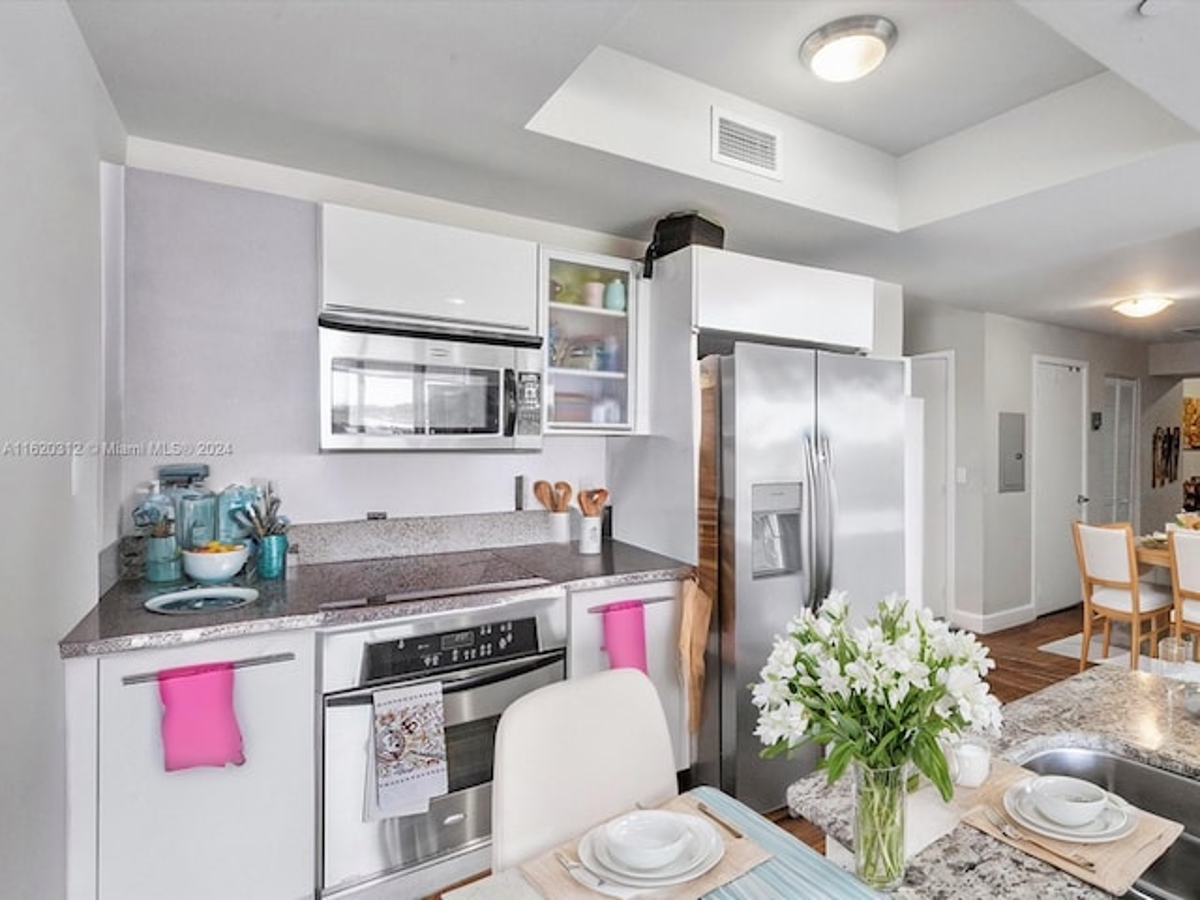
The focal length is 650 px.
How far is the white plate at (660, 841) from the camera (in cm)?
93.4
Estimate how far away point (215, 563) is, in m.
2.003
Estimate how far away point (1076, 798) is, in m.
0.987
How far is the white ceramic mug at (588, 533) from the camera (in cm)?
274.8
